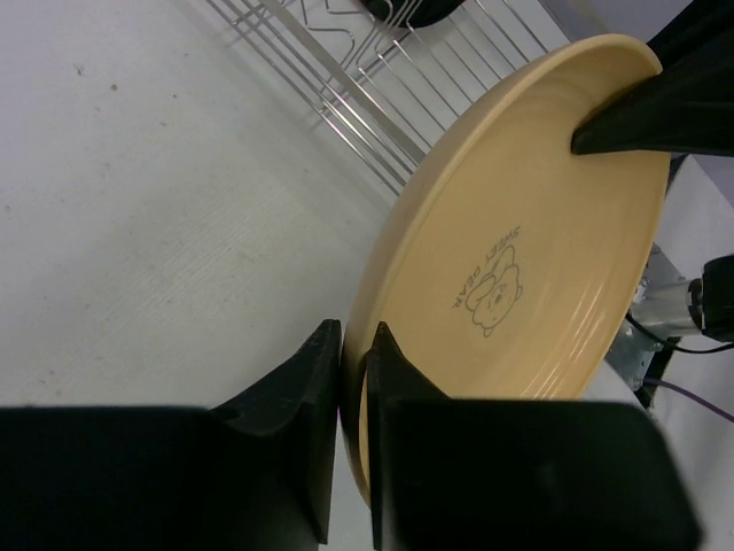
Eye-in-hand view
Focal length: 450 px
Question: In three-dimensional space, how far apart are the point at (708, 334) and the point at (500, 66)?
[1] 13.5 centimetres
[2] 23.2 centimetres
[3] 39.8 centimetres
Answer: 3

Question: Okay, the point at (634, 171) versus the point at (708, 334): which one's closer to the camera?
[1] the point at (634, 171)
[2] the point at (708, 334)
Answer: 1

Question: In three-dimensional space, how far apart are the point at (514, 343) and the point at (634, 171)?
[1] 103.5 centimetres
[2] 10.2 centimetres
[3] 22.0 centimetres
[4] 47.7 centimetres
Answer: 2

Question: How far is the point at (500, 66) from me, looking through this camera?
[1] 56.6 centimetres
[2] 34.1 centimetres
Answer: 1

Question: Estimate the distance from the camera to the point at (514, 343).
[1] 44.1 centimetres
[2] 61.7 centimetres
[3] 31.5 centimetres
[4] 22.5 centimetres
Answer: 4

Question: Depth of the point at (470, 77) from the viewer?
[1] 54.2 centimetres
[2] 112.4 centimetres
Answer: 1

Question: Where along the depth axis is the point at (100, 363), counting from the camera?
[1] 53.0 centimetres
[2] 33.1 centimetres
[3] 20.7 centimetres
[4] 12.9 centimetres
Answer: 2

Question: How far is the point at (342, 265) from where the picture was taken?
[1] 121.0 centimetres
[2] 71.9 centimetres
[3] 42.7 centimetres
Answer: 3

